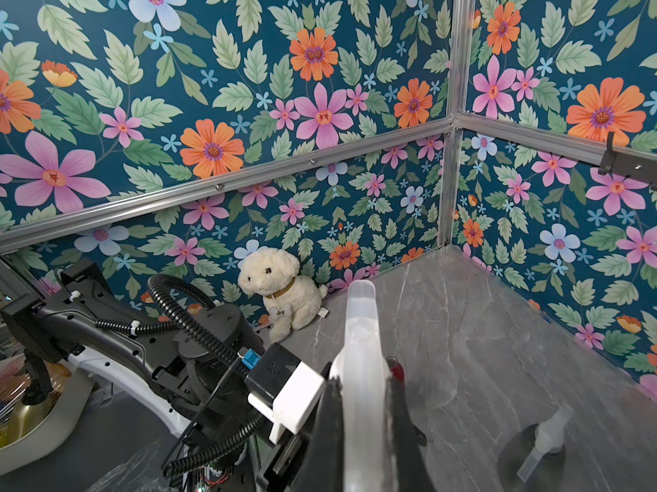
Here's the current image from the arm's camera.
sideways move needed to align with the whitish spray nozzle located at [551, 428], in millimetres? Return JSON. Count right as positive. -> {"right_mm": 247}
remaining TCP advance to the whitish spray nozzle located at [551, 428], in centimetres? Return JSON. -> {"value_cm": 15.4}
